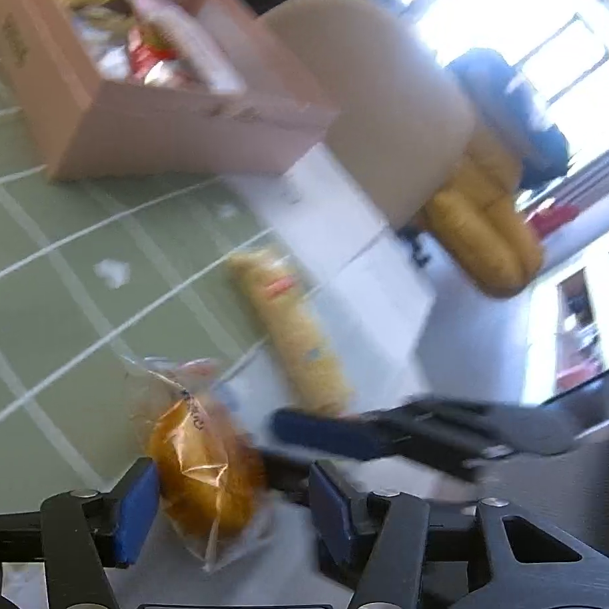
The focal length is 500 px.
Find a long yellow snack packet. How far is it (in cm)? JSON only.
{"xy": [298, 338], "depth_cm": 26.1}
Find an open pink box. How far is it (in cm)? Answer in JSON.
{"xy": [124, 110], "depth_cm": 21.6}
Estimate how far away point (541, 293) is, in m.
3.561
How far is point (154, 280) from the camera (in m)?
0.243
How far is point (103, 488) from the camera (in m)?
0.183
